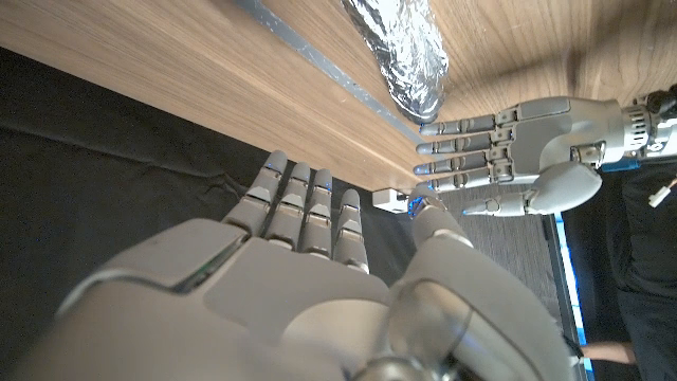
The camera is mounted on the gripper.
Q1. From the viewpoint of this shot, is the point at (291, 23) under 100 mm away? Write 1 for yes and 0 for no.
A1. 0

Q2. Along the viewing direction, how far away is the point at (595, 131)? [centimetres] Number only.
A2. 24.4

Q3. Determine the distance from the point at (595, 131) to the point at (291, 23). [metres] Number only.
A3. 0.330

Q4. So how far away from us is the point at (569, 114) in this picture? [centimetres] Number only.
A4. 25.3

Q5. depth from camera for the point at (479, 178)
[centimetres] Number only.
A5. 29.6

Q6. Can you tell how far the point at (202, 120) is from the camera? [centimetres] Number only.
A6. 40.4

